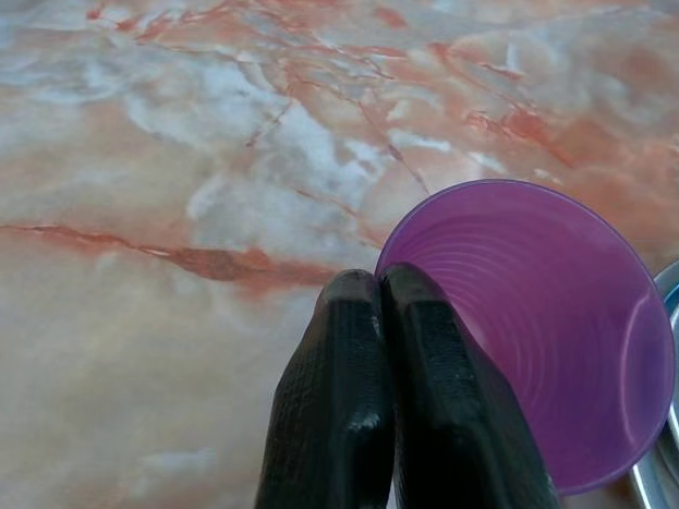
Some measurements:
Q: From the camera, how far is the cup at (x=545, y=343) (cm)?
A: 14.6 centimetres
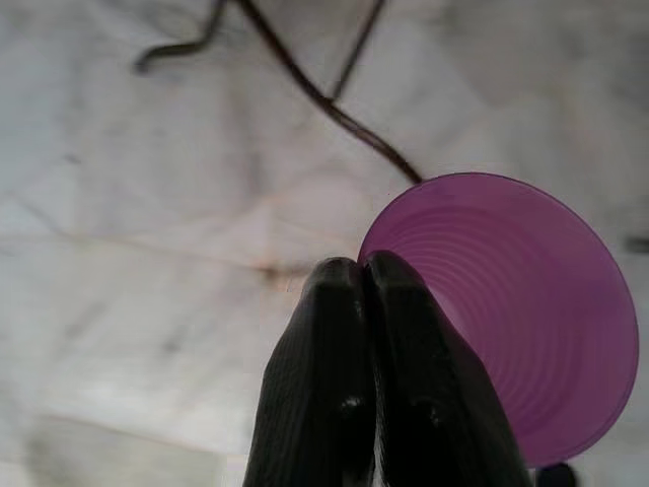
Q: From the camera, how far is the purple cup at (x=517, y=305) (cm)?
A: 14.2 centimetres
